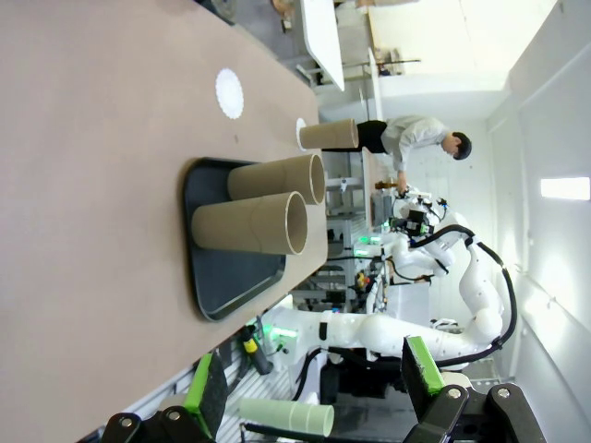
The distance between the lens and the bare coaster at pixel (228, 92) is 1.9 feet.
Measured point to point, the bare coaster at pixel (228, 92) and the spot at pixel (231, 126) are 0.2 feet apart.
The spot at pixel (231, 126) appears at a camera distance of 1.9 feet.
